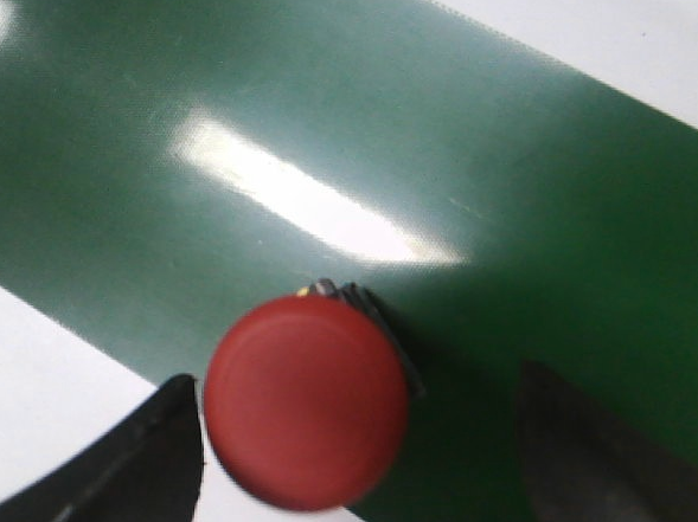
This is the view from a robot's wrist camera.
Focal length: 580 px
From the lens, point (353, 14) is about 189 mm away.
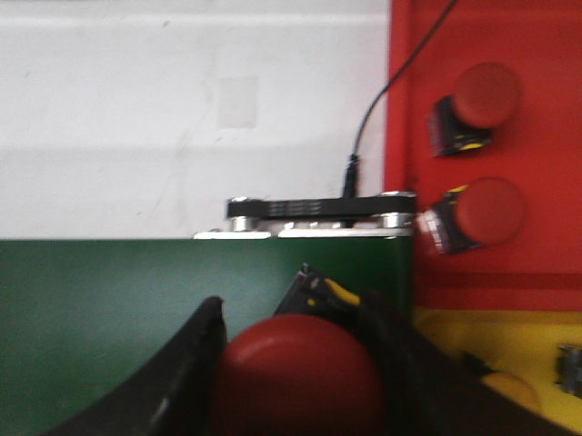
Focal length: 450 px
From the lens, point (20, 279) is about 260 mm away.
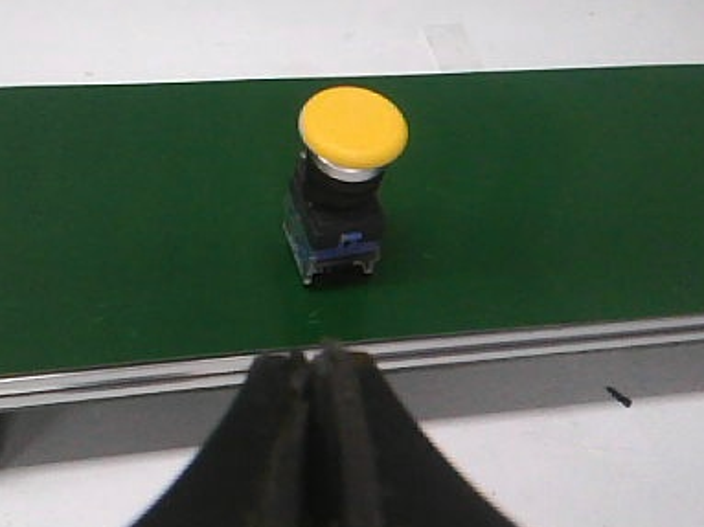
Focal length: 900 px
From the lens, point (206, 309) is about 341 mm away.
